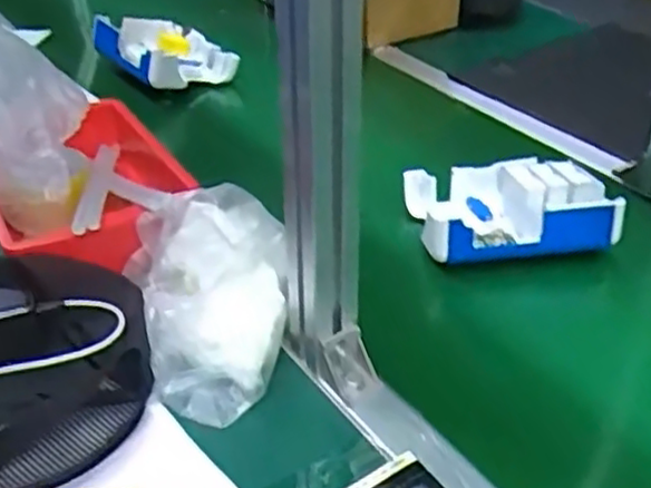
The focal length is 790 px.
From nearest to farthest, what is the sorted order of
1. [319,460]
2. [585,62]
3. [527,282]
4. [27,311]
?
1. [319,460]
2. [27,311]
3. [527,282]
4. [585,62]

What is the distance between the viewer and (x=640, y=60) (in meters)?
1.067

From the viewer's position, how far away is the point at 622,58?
1.073m

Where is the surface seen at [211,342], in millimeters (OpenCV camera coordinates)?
(-88, 76, 613)

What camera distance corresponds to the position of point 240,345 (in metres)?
0.610

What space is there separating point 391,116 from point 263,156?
7.68 inches

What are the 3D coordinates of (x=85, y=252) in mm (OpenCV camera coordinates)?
(-214, 7, 706)

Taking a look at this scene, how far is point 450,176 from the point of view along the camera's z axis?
0.818 metres

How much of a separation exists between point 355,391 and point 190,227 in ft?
0.658

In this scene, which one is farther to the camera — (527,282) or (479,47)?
(479,47)

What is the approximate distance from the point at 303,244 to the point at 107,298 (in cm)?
17.9

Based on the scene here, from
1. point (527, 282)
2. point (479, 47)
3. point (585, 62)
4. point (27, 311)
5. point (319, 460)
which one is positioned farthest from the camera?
point (479, 47)

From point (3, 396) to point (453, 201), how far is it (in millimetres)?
470

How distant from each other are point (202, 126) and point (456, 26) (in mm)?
439

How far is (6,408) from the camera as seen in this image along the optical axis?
23.50 inches

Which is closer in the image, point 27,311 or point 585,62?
point 27,311

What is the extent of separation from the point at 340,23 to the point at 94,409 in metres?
0.347

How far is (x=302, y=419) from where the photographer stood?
59.4 cm

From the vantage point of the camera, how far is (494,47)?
52.29 inches

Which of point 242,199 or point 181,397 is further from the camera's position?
point 242,199

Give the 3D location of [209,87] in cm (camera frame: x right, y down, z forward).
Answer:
(-16.1, -21.6, 109.2)

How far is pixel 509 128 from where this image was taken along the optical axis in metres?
1.107

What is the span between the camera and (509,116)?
110.3 cm
